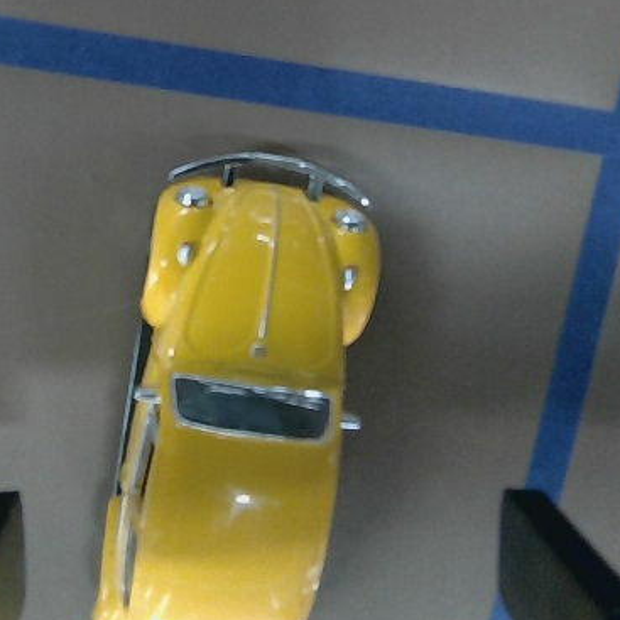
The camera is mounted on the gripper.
Input: For the car at pixel [262, 274], give the up-or-down offset from the gripper's boresight in the wrist image. No need to be exact.
Output: 5 cm up in the wrist view.
